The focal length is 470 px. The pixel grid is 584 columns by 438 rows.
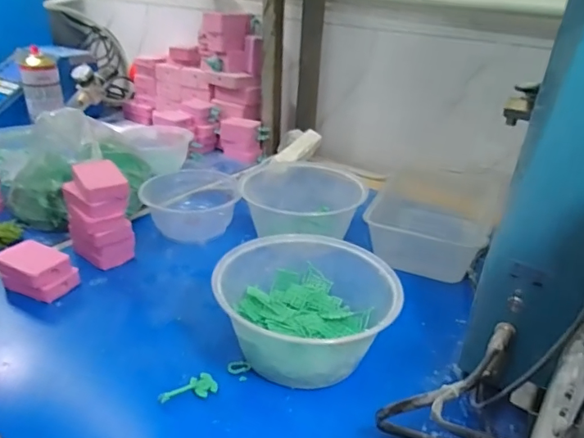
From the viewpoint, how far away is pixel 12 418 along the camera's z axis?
36.8cm

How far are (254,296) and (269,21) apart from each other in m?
0.547

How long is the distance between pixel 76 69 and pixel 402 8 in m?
0.671

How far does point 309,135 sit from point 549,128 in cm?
56.6

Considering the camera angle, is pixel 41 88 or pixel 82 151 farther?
pixel 41 88

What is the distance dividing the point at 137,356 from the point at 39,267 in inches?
5.92

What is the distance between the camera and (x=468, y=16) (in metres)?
0.763

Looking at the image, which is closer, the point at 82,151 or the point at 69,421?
the point at 69,421

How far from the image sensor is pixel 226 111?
3.056ft

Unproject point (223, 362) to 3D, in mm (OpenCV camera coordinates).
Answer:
(-64, 133, 433)

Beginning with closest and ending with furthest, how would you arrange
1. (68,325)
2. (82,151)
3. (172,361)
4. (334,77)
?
(172,361), (68,325), (82,151), (334,77)

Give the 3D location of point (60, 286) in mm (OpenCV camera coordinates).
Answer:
(-251, 73, 505)

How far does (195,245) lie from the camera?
0.624 meters

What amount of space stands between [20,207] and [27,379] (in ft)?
1.085

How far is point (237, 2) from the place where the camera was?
950mm

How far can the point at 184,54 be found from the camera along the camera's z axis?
3.188 feet

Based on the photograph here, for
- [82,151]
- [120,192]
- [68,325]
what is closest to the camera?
[68,325]

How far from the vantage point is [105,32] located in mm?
1164

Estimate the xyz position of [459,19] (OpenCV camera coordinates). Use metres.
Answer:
(0.278, -0.331, 0.771)

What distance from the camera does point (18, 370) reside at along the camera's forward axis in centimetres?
41.4

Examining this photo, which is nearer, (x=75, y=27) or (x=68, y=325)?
(x=68, y=325)

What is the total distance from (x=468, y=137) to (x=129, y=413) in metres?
0.628

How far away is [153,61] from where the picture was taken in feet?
3.381
